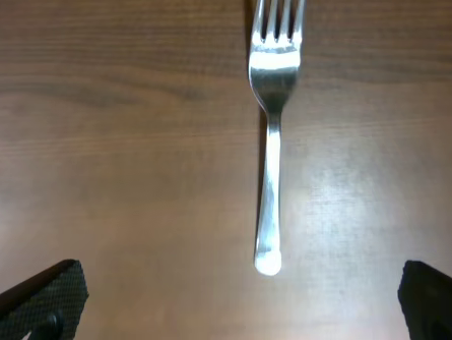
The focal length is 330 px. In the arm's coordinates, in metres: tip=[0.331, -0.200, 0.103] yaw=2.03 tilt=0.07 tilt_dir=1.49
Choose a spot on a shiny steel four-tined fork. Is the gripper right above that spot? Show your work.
Shiny steel four-tined fork: pixel (274, 55)
Spot straight below the gripper: (228, 132)
Gap right in the picture ≈ 0.024 m
Gap up in the picture ≈ 0.044 m
Picture right, in the arm's axes = (cos(yaw), sin(yaw)) = (cos(2.03), sin(2.03)) = (-0.443, 0.896)
Picture up, in the arm's axes = (-sin(yaw), cos(yaw)) = (-0.896, -0.443)
Move = gap right * picture right + gap up * picture up = 0.024 * (-0.443, 0.896) + 0.044 * (-0.896, -0.443) = (-0.050, 0.002) m
Target = tip + move = (0.331, -0.200) + (-0.050, 0.002) = (0.281, -0.198) m
Distance to move = sqrt((-0.050)^2 + 0.002^2) = 0.050 m
Lined up (within 0.02 m)? 0.050 >= 0.02, so no
